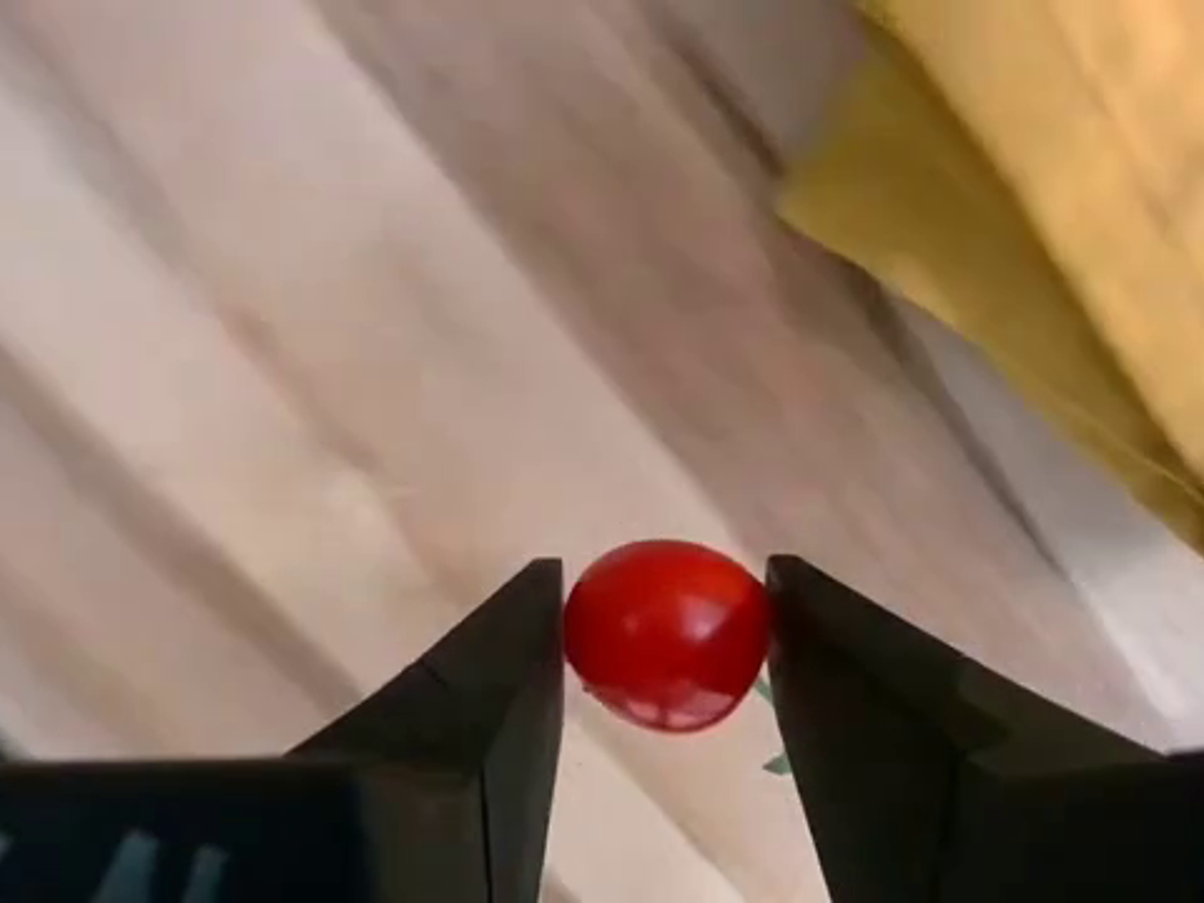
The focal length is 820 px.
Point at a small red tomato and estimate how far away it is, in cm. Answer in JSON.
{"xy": [663, 635], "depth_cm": 9.6}
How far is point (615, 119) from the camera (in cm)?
12.1
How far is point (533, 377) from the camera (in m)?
0.140
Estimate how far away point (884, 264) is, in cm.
11.6
